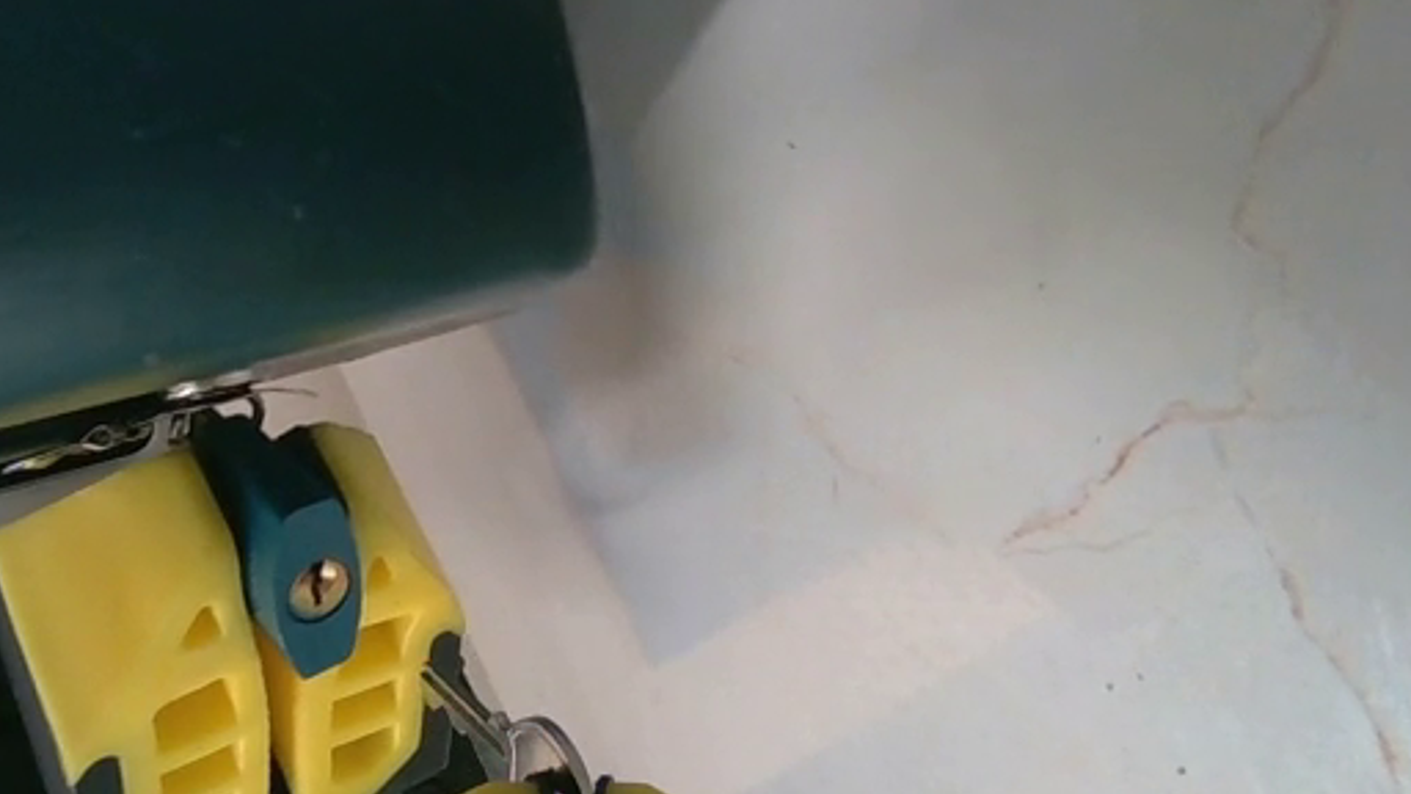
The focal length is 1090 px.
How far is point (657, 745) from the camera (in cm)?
36.9
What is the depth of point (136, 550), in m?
0.127
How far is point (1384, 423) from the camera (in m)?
0.085
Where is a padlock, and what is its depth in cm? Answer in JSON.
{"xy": [282, 530], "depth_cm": 12.3}
